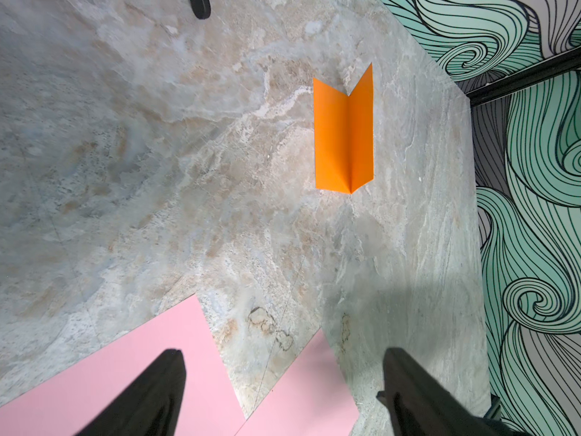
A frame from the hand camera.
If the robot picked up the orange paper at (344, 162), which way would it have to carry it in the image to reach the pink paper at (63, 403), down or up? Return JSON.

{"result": "down"}

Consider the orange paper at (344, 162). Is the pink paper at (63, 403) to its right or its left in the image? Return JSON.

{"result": "left"}

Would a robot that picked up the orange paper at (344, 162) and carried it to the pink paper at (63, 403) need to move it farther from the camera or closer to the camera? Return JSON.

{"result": "closer"}

